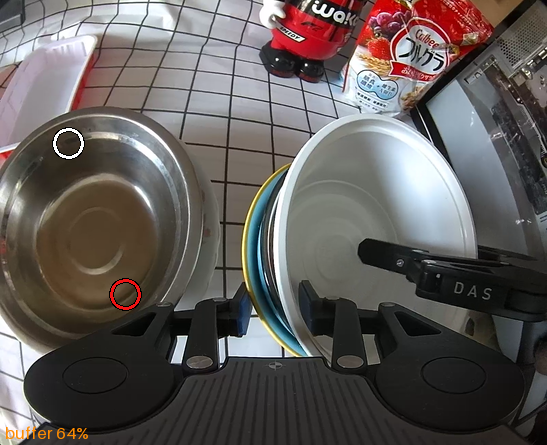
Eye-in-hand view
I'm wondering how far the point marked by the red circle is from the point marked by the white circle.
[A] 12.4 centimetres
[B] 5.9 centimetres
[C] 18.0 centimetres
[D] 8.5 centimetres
[A] 12.4 centimetres
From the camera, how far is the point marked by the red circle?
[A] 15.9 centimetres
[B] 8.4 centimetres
[A] 15.9 centimetres
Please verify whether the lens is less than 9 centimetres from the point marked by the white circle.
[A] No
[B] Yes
[A] No
